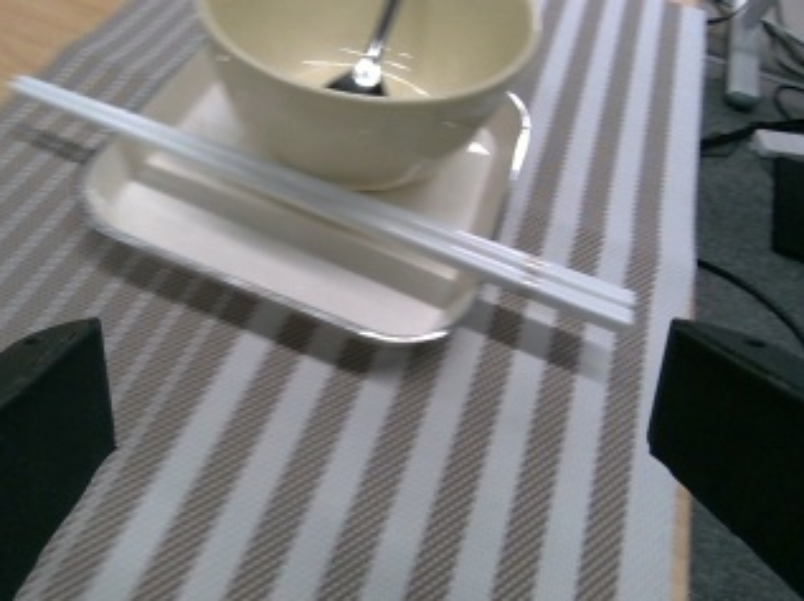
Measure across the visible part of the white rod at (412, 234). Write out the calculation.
Physical size ~ 24.6 cm
Opposite edges: (16, 90), (633, 315)
Size in the image = sqrt((633 - 16)**2 + (315 - 90)**2) = 657 px
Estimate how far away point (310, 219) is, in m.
0.22
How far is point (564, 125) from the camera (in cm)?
26.8
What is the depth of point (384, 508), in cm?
16.5
